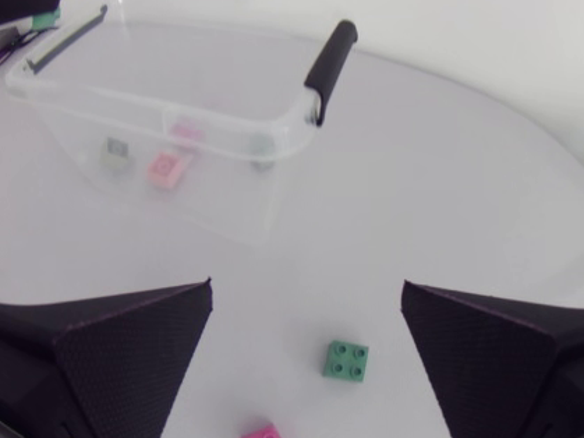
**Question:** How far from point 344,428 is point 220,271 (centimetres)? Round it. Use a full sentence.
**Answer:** The real-world distance between point 220,271 and point 344,428 is approximately 18cm.

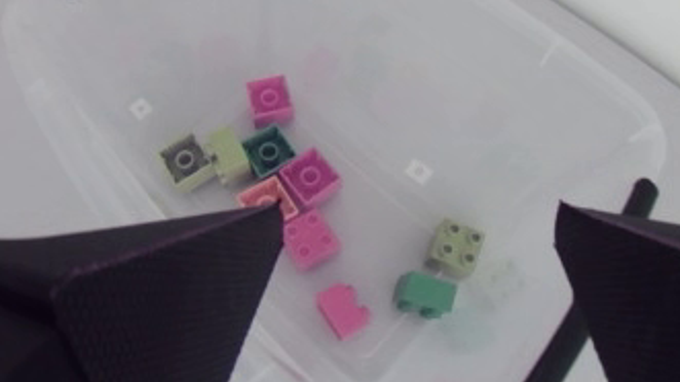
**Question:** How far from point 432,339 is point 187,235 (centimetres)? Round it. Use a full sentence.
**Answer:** The real-world distance between point 187,235 and point 432,339 is approximately 26cm.

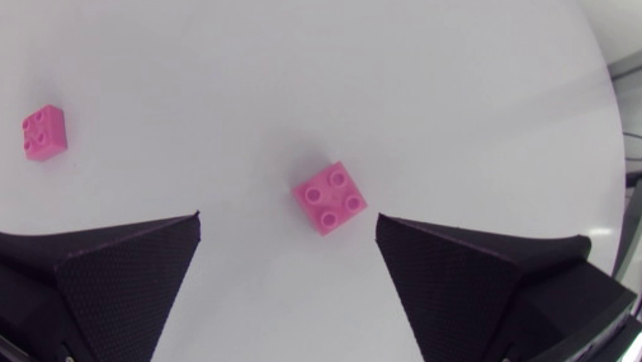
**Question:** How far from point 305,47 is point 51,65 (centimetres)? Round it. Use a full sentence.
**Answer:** The real-world distance between point 51,65 and point 305,47 is approximately 21cm.

